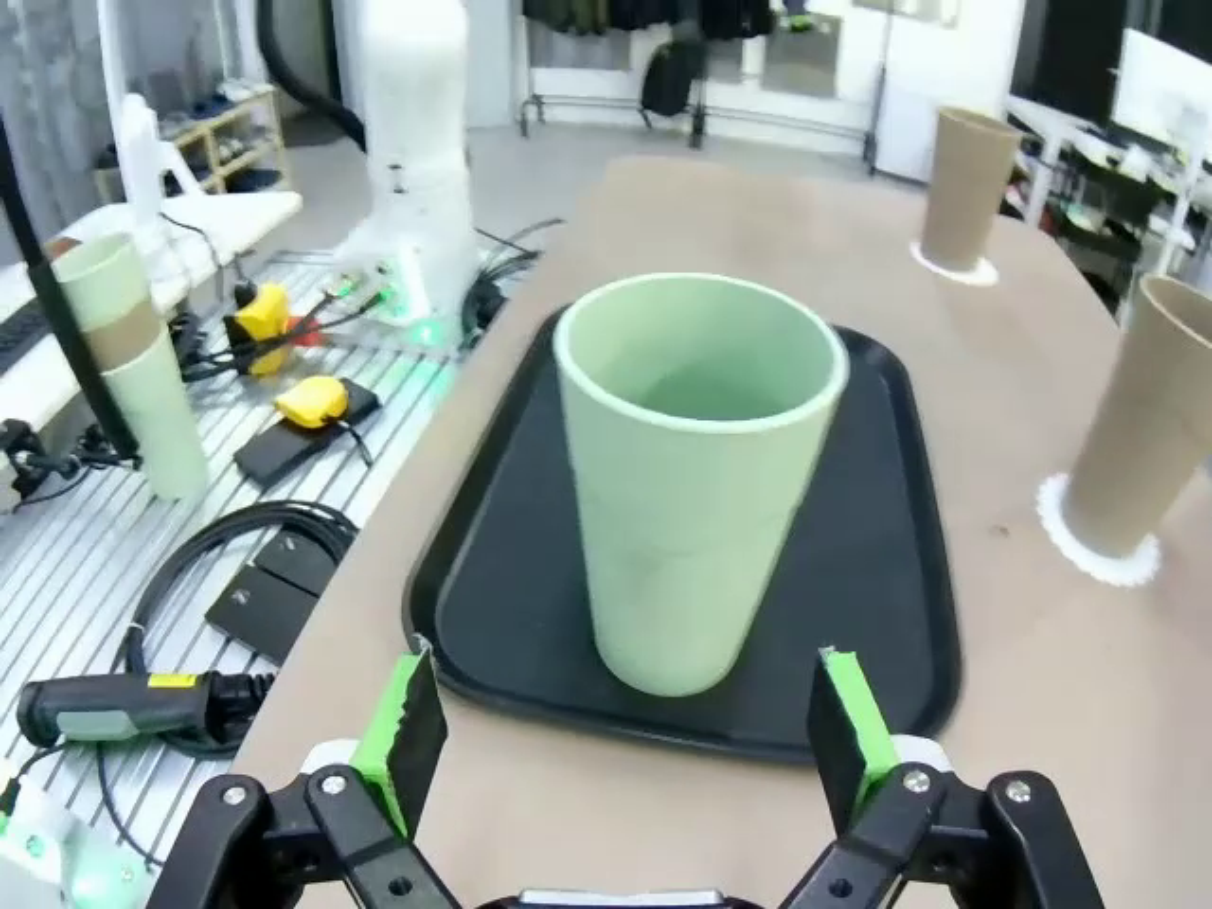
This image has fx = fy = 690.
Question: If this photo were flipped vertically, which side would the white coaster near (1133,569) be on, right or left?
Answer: right

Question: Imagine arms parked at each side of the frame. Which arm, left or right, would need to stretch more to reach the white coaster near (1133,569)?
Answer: left

